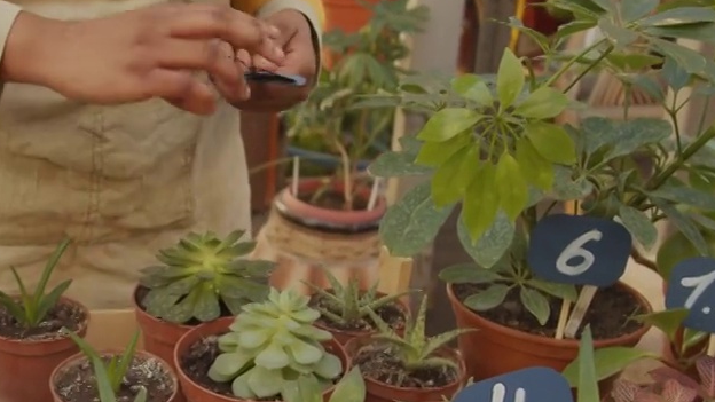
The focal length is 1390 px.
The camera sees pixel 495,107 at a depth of 86 cm.
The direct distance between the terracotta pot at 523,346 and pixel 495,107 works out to 21 cm.
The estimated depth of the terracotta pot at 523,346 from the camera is 99 cm.
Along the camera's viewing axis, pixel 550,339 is 98 cm out.
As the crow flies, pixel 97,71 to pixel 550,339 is 37 cm.
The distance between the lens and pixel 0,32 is 93 cm.
